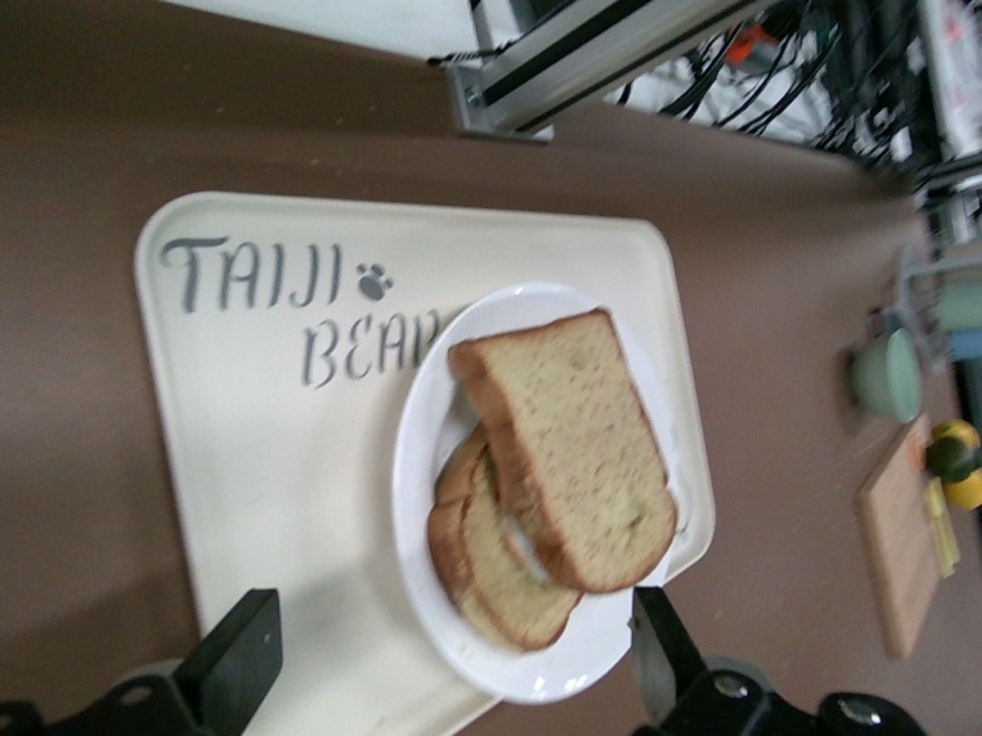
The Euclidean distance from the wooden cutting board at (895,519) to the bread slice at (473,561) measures 77.4 centimeters.
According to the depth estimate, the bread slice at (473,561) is 27.2 centimeters from the camera.
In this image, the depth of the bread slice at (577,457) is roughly 29.6 centimeters.
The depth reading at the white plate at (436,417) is 29.2 centimeters.
